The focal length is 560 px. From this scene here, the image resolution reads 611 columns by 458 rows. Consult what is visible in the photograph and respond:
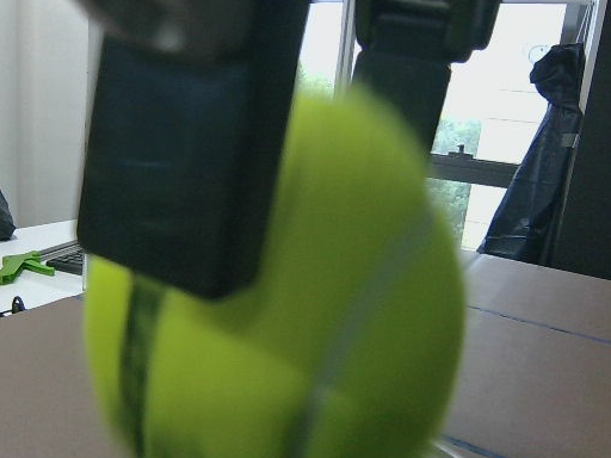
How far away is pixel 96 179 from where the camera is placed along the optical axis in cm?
10.4

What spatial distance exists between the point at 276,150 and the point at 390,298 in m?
0.05

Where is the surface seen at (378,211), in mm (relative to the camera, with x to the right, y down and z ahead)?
(16, -4, 119)

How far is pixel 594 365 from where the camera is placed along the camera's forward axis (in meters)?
0.73

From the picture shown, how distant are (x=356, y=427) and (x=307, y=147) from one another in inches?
2.56

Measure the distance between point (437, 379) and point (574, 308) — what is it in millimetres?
929

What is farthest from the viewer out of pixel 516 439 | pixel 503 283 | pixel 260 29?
pixel 503 283

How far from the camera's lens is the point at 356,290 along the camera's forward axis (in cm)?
12.0

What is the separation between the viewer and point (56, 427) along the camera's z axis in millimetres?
466

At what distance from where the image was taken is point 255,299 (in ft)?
0.38

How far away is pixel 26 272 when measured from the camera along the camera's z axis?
3.623ft

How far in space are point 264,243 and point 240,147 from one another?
2.3 centimetres

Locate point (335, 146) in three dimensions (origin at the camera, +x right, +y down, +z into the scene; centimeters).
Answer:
(0.6, -1.7, 11.3)

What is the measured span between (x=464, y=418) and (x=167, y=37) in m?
0.56

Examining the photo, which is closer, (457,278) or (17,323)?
(457,278)

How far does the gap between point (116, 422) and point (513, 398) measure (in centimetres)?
56.4

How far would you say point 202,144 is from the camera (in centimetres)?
9.3

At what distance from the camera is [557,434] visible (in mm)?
556

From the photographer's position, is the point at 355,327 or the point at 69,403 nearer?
the point at 355,327

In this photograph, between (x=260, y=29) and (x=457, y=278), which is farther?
(x=457, y=278)

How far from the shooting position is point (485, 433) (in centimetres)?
54.2

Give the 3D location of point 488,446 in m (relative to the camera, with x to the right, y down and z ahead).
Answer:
(0.168, 0.201, 0.520)

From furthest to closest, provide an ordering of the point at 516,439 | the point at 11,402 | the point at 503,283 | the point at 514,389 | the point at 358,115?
the point at 503,283, the point at 514,389, the point at 516,439, the point at 11,402, the point at 358,115
